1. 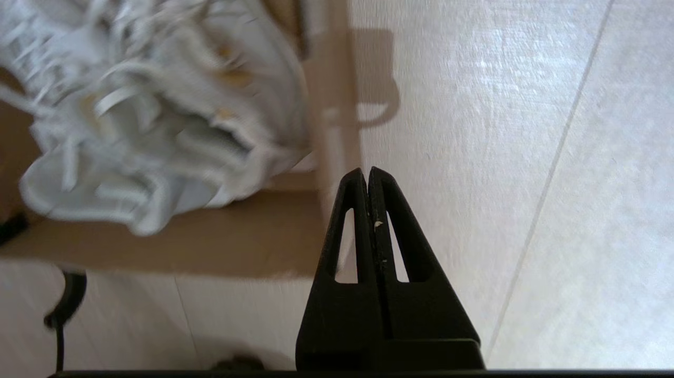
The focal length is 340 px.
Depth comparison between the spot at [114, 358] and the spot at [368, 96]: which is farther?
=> spot at [114, 358]
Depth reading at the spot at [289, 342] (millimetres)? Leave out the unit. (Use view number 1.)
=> 494
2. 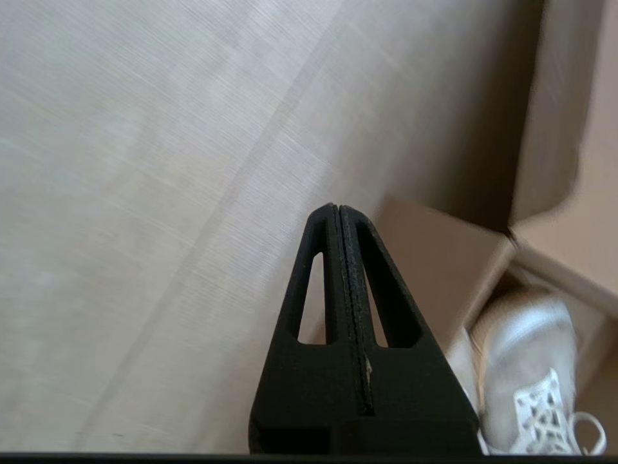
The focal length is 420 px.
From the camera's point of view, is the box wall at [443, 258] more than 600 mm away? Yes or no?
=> No.
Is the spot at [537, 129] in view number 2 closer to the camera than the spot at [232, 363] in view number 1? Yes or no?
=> Yes.
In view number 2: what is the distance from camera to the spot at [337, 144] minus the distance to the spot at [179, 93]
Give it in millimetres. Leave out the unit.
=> 39
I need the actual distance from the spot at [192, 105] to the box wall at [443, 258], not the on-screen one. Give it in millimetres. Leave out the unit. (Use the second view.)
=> 172
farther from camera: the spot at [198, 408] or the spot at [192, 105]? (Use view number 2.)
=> spot at [198, 408]
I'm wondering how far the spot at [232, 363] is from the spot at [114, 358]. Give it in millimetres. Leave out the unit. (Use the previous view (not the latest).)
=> 242
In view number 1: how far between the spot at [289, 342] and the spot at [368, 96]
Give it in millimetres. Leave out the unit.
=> 378
